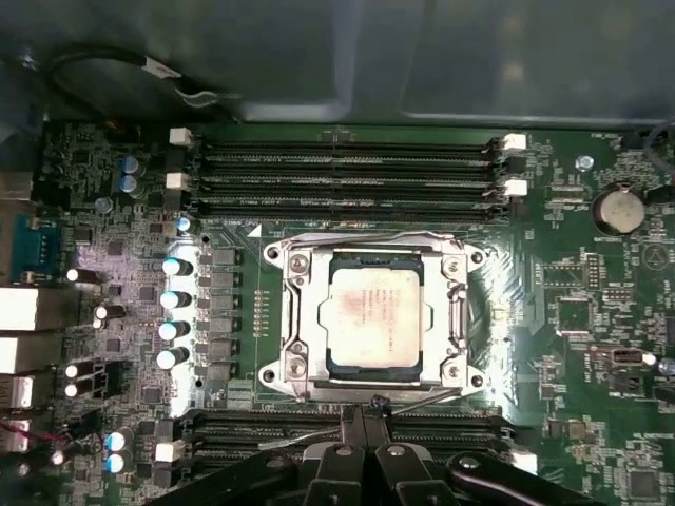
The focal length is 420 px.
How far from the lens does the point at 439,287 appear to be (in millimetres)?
189

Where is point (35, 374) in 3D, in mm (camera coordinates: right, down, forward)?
(-131, 51, 180)

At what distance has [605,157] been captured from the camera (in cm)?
20.1

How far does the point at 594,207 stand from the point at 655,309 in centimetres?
5.6

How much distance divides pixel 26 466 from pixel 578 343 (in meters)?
0.252

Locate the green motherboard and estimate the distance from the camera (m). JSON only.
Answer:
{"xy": [592, 316], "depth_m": 0.194}

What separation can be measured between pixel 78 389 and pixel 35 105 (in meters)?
0.119

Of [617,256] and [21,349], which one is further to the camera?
[617,256]

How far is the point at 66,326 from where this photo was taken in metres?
0.193

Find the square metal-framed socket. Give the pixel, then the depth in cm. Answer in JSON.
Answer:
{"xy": [286, 316], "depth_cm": 19.1}

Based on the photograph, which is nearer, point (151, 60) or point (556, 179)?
point (151, 60)

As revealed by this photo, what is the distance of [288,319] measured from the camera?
0.627 ft

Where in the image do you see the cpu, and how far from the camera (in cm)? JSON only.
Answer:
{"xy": [374, 314], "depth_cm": 18.6}

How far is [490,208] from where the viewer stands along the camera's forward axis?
0.190 m

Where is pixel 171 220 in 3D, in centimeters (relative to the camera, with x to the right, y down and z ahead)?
(-7.9, -1.8, 19.9)

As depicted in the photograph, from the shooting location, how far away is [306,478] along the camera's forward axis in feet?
0.334

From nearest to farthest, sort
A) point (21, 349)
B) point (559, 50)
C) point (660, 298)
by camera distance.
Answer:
point (559, 50) → point (21, 349) → point (660, 298)

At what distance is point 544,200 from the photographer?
0.199 meters

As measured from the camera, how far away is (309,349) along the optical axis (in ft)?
0.613

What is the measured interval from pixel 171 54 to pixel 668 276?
23.8 cm
